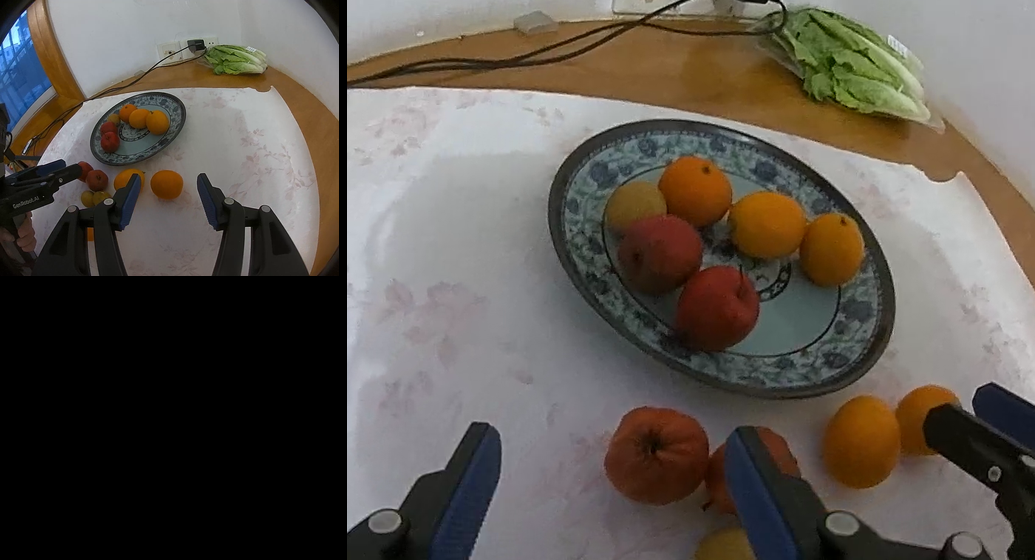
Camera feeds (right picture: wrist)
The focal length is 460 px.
How far off is the spot at (737, 288) from whoever took this picture? Report lengths in inches. A rough figure will do. Spell it out.
Answer:
seven inches
Does the spot at (732, 55) sit beyond the 30 inches mark from the camera?
Answer:
no
Say how far the spot at (826, 293) is from the spot at (659, 322). Report lengths in inches. A rough figure will do. Spell it out.
Answer:
four inches
Tell me the distance from the viewpoint to the spot at (659, 322). Report lengths in inches. A rough figure will do. Spell it out.
Answer:
seven inches
What's the distance to the spot at (826, 293) from the camera position? Report lengths in inches. A rough figure will do. Spell it out.
Answer:
nine inches
